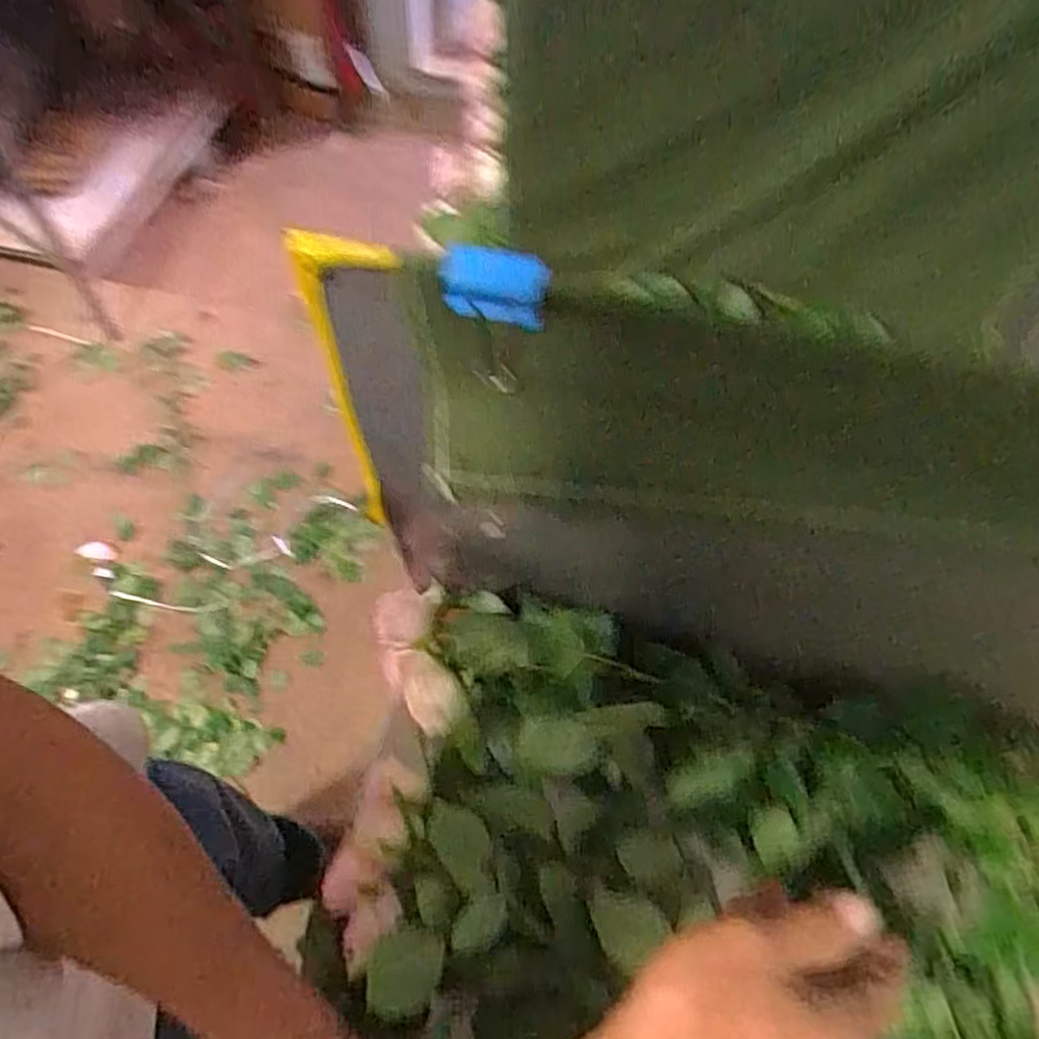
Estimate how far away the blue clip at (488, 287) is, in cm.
24.3
